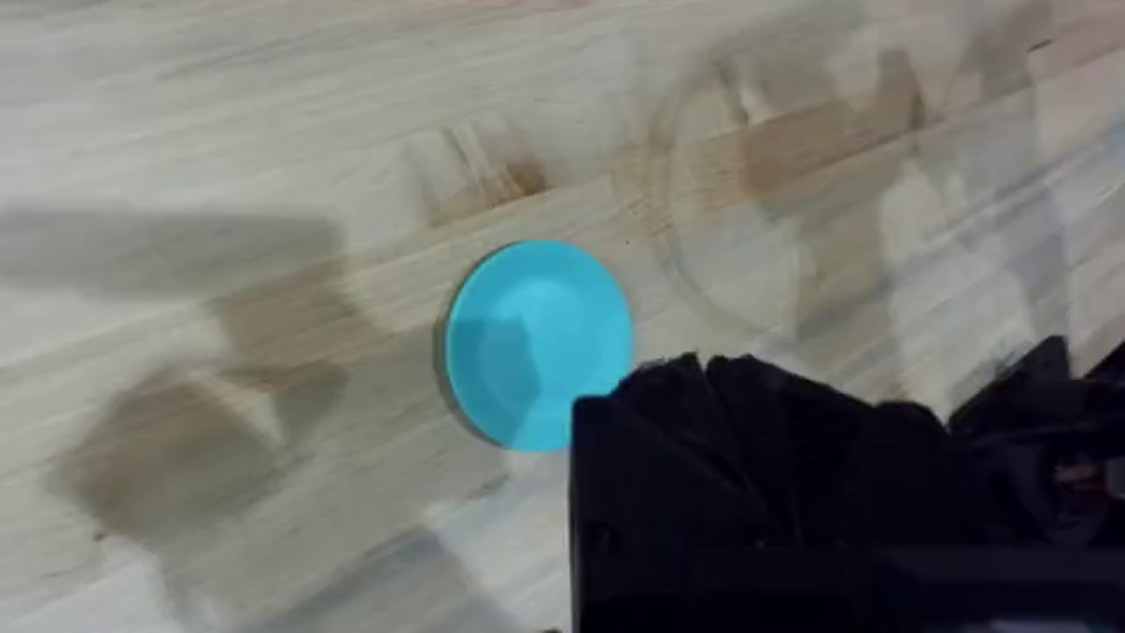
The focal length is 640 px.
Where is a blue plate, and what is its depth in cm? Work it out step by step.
Pixel: (540, 326)
Edges: (469, 419), (599, 262)
Span in pixels = sqrt((599 - 469)^2 + (419 - 262)^2) = 204 px
Actual span: about 11.4 cm
Distance = focal length * actual span / span in pixels = 640 * 11.4 / 204 = 35.8 cm
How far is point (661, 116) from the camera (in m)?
0.39
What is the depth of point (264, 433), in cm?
28.9
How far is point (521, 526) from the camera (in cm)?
35.5
